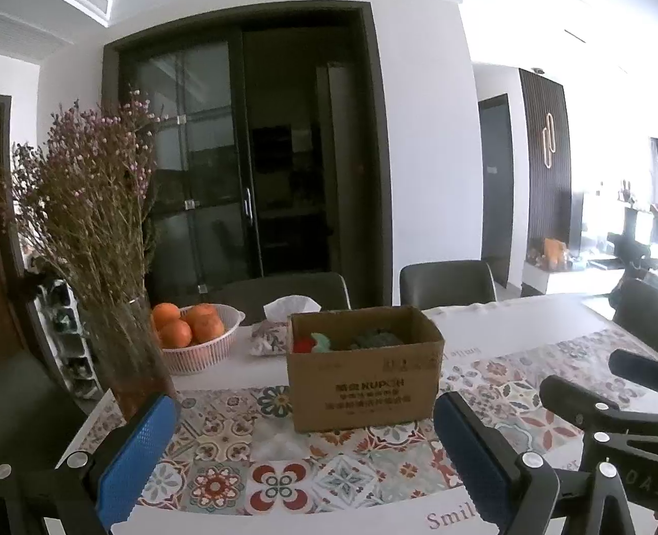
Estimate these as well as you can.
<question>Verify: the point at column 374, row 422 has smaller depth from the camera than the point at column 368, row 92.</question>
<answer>yes</answer>
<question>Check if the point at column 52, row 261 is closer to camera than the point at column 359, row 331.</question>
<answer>yes</answer>
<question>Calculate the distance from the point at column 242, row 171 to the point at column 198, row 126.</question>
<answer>approx. 38.3 centimetres</answer>
